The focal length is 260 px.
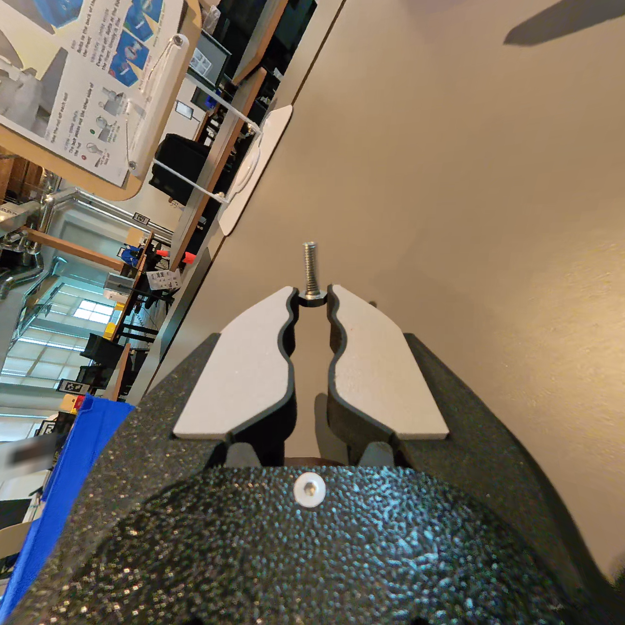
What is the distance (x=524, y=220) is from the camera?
10.6 centimetres

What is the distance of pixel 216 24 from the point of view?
1733 millimetres

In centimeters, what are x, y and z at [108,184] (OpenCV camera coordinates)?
(-34.7, -21.8, 44.7)

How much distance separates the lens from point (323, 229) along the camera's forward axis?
222mm

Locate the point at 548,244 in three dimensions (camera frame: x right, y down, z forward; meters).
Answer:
(0.087, -0.025, 0.097)

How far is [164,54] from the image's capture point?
1.269 feet

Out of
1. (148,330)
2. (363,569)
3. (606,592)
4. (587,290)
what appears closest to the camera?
(363,569)

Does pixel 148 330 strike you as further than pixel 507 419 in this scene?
Yes

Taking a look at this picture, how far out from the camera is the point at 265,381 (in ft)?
0.25

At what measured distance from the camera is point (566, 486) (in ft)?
0.25

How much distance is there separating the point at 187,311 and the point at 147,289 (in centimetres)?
436.9

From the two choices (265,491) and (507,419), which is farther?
(507,419)

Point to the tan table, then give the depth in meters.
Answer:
(473, 169), 0.130 meters

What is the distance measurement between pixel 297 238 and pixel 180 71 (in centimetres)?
38.6

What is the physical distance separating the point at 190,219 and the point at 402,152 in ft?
5.51

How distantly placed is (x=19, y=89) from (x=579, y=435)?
682mm

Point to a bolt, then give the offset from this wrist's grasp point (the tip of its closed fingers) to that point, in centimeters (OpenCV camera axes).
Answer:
[310, 267], offset (-0.1, -1.2, -2.0)

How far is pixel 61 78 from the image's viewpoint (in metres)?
0.38

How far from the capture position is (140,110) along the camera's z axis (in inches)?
16.41
